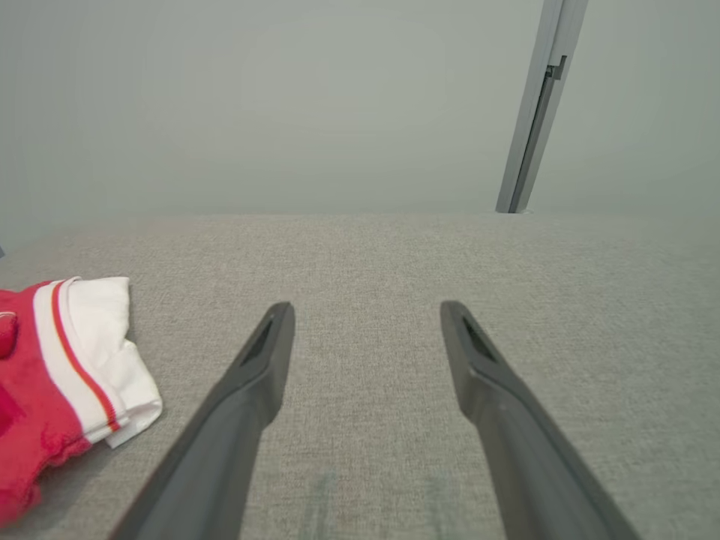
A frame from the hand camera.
Prompt: Could you estimate how far pixel (223, 177) is from the camera?
Response: 25.3 inches.

Prompt: In this photo, does pixel (470, 234) lie less than 8 inches from the point the shot was taken from?
Response: No.

Prompt: Pixel (394, 325) closer than pixel (45, 162)?
Response: Yes.

Prompt: Pixel (552, 109): more than 20 inches from the lens or not?
Response: Yes.

Prompt: So how far away from us is pixel (686, 55) in this picture?
Response: 22.1 inches.

Prompt: Estimate depth: pixel (35, 180).
Response: 24.9 inches.

